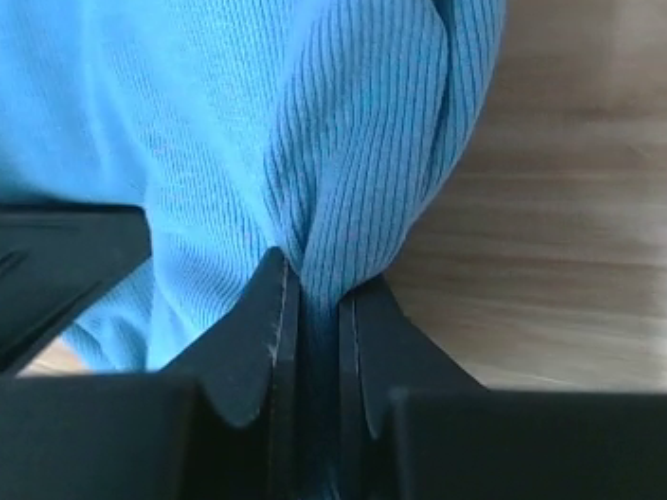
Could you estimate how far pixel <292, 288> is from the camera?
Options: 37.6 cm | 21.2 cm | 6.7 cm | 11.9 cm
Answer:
11.9 cm
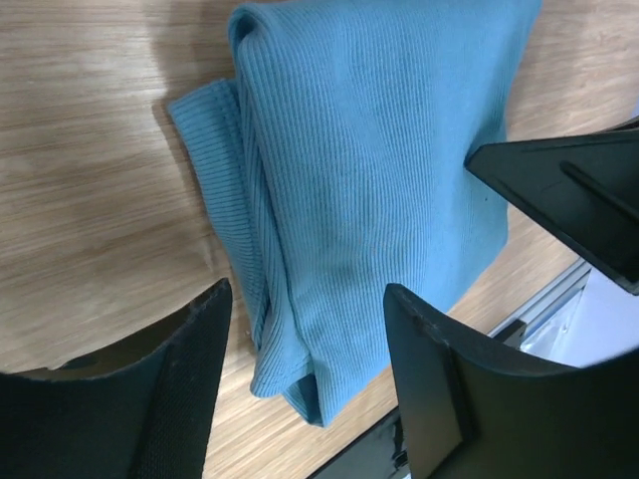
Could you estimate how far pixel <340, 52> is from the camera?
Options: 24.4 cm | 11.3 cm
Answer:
11.3 cm
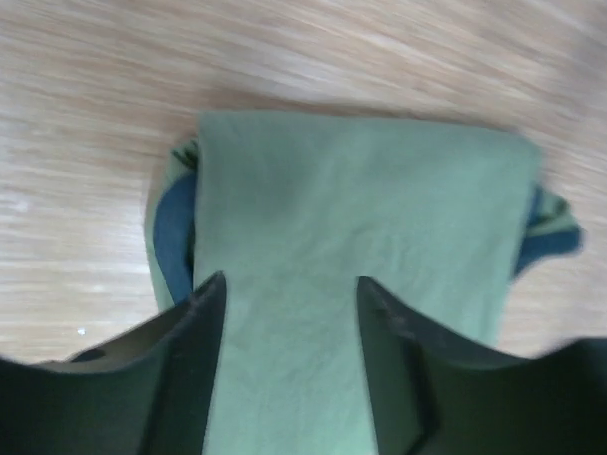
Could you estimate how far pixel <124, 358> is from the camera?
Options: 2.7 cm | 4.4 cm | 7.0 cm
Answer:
7.0 cm
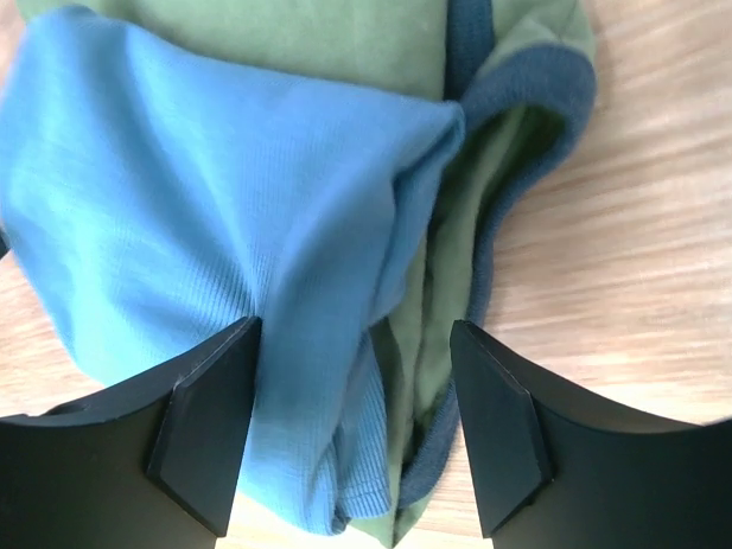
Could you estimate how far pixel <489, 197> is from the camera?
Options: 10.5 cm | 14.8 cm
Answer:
14.8 cm
